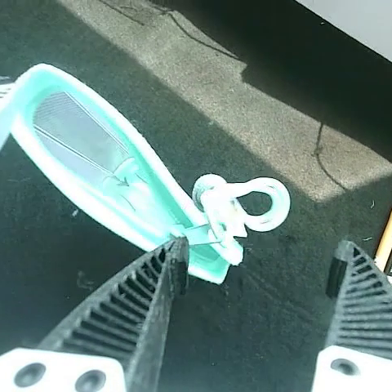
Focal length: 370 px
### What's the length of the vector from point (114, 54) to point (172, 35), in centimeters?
6.8 cm

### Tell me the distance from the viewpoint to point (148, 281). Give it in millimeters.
Its depth is about 114 mm.

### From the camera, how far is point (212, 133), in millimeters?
Depth: 387 mm.

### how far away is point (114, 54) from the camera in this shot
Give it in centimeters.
The camera is 40.9 cm from point (114, 54).

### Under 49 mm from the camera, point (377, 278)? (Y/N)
N

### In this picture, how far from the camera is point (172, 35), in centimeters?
The camera is 41.6 cm from point (172, 35).

